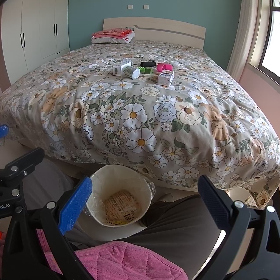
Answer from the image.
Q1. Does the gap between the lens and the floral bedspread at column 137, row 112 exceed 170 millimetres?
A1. yes

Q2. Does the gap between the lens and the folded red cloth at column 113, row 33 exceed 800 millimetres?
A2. yes

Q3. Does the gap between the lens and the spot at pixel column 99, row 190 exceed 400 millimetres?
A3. yes

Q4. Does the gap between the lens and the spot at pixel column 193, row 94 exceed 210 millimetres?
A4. yes

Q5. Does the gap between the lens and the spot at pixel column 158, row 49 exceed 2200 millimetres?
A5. no

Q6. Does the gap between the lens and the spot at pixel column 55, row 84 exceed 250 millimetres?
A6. yes

